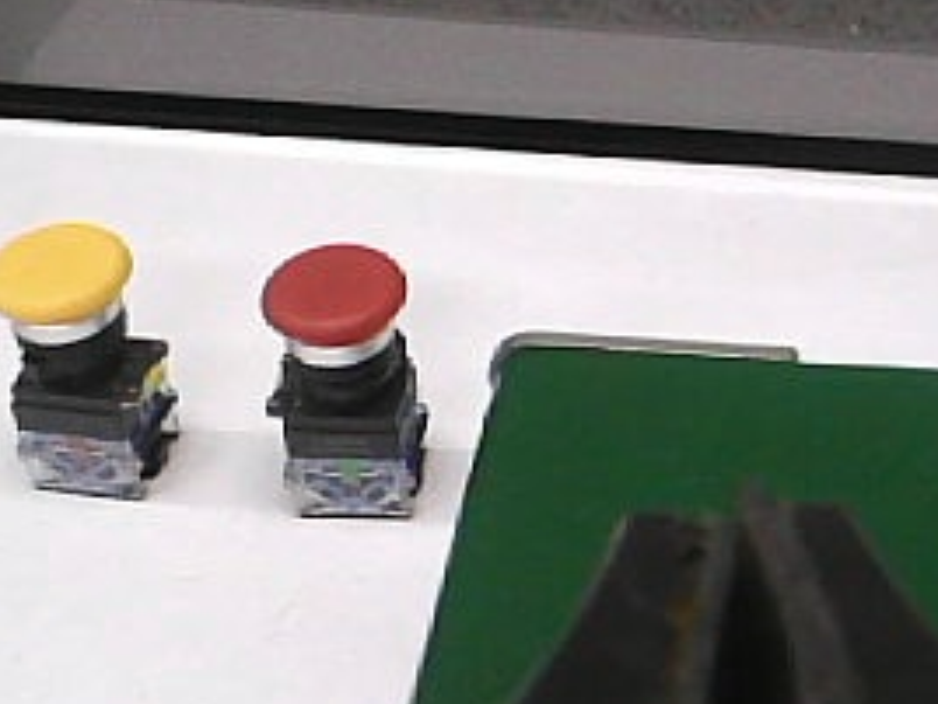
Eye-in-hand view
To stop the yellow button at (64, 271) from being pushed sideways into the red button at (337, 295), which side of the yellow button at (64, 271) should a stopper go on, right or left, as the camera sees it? right
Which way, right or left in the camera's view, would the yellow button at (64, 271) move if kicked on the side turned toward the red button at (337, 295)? left
